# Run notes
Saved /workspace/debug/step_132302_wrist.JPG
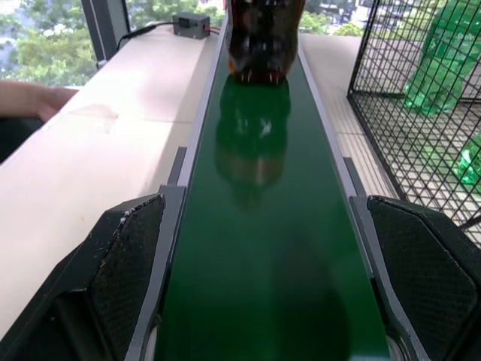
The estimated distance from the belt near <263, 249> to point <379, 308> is 4.9 centimeters.
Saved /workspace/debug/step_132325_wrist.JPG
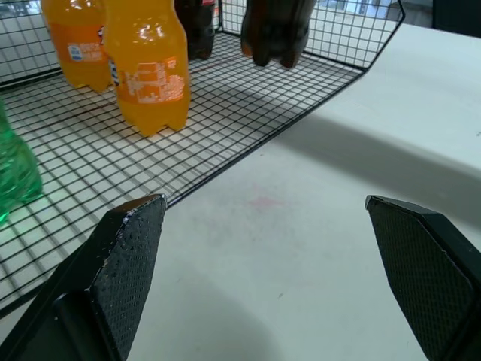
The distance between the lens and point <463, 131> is 28.4 centimeters.
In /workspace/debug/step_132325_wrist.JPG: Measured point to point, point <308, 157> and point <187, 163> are 9.9 centimeters apart.
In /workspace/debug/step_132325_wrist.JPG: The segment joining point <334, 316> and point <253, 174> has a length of 11.4 centimeters.
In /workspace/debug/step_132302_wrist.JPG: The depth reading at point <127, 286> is 6.9 centimeters.
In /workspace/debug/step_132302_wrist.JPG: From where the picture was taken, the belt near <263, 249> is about 12.8 centimeters away.
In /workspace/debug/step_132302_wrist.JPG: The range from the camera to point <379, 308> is 10.8 centimeters.
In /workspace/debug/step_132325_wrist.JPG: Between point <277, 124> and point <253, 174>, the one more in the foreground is point <253, 174>.
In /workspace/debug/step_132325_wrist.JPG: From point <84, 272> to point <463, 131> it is 34.2 centimeters.
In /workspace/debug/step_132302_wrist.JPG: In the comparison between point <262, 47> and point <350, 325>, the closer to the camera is point <350, 325>.
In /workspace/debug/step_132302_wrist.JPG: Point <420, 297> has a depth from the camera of 7.2 centimeters.
